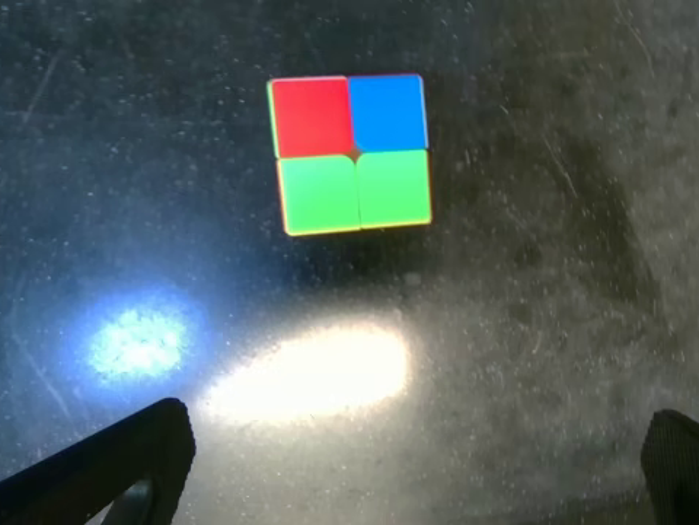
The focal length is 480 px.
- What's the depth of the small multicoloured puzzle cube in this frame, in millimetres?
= 156
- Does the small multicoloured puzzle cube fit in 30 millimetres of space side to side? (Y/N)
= N
